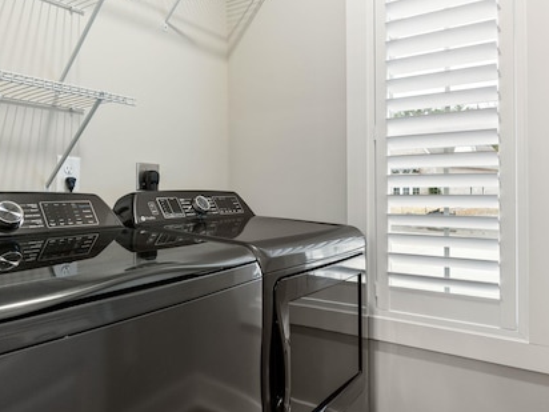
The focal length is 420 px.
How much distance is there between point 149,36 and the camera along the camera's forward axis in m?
1.73

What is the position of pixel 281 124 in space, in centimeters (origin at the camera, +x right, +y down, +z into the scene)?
(4, -39, 197)

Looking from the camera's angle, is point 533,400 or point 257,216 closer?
point 533,400

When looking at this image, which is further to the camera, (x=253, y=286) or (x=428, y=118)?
(x=428, y=118)

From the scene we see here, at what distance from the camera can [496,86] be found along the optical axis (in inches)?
56.1

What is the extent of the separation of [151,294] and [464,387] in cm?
131

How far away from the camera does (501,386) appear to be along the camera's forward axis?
1.47 m

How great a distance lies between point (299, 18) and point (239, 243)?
1295 millimetres

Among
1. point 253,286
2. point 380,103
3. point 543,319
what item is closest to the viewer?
point 253,286

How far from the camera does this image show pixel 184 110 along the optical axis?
6.26ft

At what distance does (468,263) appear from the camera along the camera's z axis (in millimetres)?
1482

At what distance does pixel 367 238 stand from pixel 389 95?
1.90ft

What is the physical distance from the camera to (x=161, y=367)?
783 mm

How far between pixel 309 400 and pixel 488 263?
0.77 meters

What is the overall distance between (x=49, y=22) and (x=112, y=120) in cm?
38

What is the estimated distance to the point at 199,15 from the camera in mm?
1983

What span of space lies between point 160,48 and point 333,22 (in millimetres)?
757

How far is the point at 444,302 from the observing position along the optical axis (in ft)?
5.10

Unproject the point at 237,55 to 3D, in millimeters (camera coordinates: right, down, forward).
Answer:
(-186, -770, 2117)

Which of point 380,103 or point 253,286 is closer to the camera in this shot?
point 253,286

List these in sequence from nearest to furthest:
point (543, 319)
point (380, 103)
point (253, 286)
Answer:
point (253, 286)
point (543, 319)
point (380, 103)

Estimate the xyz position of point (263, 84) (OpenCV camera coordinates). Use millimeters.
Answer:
(-55, -593, 2027)

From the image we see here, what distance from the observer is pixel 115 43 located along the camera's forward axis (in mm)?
1594
